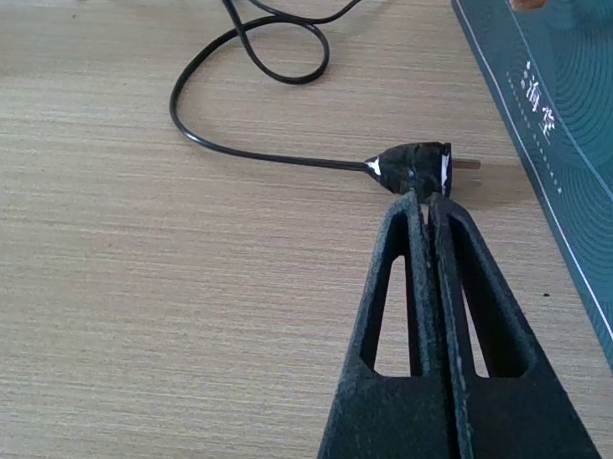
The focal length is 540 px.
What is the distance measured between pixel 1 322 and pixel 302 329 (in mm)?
135

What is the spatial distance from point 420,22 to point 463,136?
10.7cm

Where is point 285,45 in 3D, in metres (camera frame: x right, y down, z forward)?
(-0.013, -0.122, 0.362)

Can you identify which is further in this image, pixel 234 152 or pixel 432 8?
pixel 432 8

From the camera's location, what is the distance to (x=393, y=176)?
0.878 ft

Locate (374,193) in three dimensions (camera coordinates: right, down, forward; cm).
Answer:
(3.6, -1.9, 28.5)

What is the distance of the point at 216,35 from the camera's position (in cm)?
37.2

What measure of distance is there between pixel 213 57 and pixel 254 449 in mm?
248

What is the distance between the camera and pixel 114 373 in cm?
24.0

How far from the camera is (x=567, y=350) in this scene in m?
0.23

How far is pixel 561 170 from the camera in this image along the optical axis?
245mm

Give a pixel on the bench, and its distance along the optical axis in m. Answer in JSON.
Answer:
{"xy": [49, 260], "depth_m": 0.277}

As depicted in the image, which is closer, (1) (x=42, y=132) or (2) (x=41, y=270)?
(2) (x=41, y=270)

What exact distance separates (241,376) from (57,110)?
20.8 centimetres

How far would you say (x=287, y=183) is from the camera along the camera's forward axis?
29.3 centimetres

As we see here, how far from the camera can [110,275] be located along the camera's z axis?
0.884ft

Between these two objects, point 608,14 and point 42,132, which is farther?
point 42,132

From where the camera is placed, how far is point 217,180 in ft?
0.98
